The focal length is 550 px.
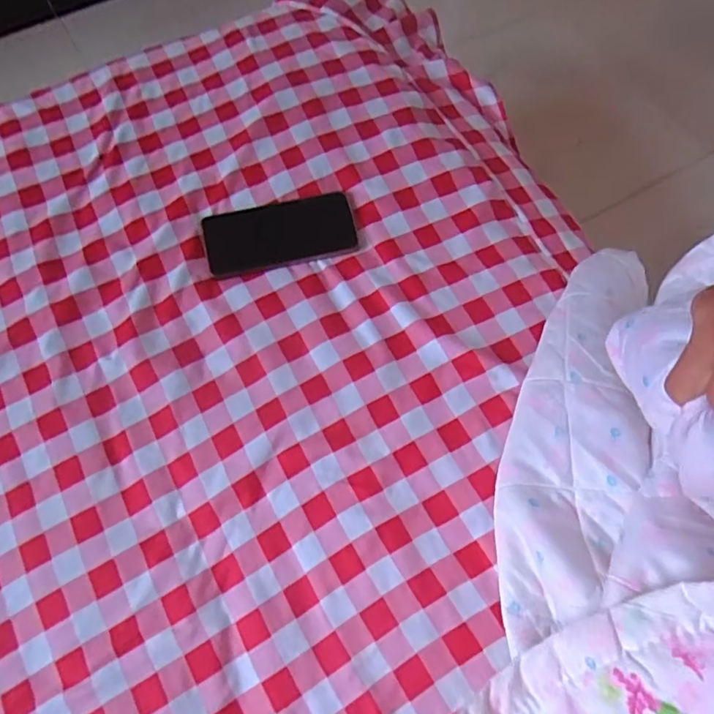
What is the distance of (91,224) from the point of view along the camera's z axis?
0.603 metres

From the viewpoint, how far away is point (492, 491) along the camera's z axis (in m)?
0.509

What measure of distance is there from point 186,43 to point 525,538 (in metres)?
0.710

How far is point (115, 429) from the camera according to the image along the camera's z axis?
0.535 metres

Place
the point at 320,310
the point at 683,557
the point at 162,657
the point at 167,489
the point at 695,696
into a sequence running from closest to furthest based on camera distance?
the point at 695,696 < the point at 683,557 < the point at 162,657 < the point at 167,489 < the point at 320,310

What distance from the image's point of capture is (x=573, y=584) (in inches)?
16.82

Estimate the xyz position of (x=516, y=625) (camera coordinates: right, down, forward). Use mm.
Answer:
(133, 225, 461)

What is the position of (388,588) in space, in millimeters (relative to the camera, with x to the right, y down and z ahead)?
(27, 202, 482)

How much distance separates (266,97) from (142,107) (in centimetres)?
15.0

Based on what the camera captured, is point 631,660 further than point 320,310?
No

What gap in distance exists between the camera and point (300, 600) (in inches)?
19.08

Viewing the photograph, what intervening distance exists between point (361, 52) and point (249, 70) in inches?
5.59

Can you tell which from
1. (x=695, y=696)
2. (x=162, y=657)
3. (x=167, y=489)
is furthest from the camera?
(x=167, y=489)

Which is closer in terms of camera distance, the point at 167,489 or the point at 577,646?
the point at 577,646

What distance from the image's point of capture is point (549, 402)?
501mm

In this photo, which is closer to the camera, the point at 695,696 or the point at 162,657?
the point at 695,696

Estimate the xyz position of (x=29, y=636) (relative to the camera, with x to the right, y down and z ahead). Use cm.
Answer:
(-28.1, 24.0, 47.2)

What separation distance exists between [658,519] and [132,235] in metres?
0.561

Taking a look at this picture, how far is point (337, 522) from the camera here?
50.1 cm

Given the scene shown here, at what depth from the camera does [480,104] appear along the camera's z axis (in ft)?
2.358

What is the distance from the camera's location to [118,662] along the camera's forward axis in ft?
1.525

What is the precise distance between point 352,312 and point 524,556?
0.282m

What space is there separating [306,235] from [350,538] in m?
0.320
